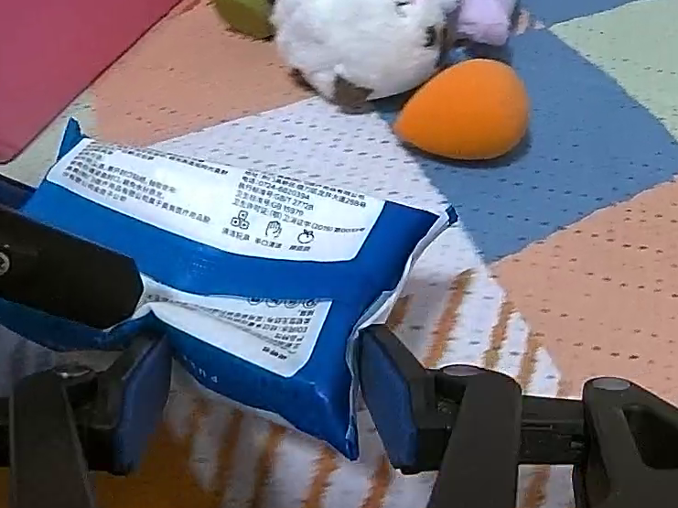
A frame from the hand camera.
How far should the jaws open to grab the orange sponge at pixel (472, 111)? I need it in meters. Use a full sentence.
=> The orange sponge at pixel (472, 111) measures 0.051 meters across.
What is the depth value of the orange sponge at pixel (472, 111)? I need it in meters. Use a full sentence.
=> The estimated depth of the orange sponge at pixel (472, 111) from the camera is 0.255 meters.
